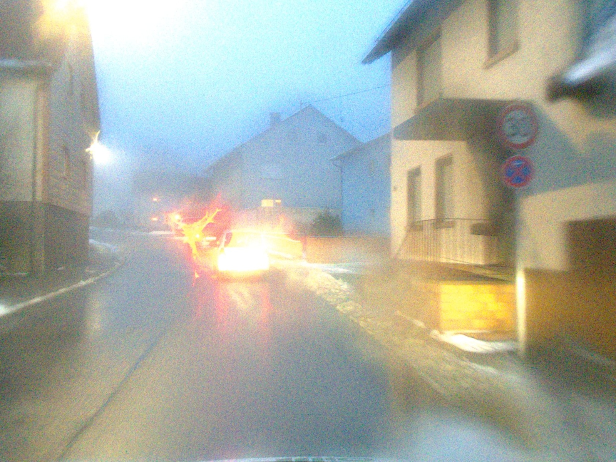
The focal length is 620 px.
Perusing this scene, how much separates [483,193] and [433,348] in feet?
12.8

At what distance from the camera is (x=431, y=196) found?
13420 millimetres

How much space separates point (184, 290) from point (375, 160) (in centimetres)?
2258

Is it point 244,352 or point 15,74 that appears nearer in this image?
point 244,352

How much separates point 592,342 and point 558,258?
1152 mm

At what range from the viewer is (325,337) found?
29.4 ft

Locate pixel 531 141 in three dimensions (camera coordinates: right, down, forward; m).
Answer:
(3.46, -1.32, 9.67)

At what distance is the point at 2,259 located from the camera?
676 inches

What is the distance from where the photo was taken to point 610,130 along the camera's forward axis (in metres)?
7.58

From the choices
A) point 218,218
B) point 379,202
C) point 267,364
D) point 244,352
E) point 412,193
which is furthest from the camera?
point 218,218

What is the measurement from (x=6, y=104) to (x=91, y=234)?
30.8 ft

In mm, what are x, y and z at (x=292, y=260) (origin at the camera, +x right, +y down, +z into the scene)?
(-636, 1153, 25813)

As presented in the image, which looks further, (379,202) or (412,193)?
(379,202)

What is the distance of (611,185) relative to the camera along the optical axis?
7.52 meters

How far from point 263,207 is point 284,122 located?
11.4 meters

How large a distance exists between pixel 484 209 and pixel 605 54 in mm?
3791

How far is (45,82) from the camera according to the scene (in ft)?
58.3

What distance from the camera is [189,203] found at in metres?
57.2

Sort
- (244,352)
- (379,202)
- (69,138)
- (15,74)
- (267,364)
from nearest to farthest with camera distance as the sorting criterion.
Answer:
(267,364)
(244,352)
(15,74)
(69,138)
(379,202)

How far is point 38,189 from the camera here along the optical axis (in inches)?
698

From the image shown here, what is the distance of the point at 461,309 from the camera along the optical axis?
9257mm

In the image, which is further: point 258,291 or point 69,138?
point 69,138

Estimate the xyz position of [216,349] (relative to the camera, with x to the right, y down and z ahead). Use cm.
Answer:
(-118, 144, 796)
